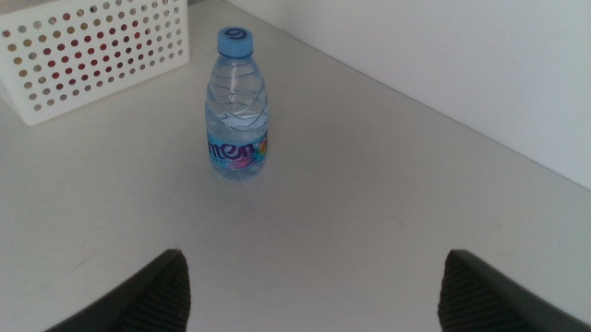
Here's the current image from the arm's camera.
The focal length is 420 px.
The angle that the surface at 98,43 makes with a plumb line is 11°.
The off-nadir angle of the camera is 47°.
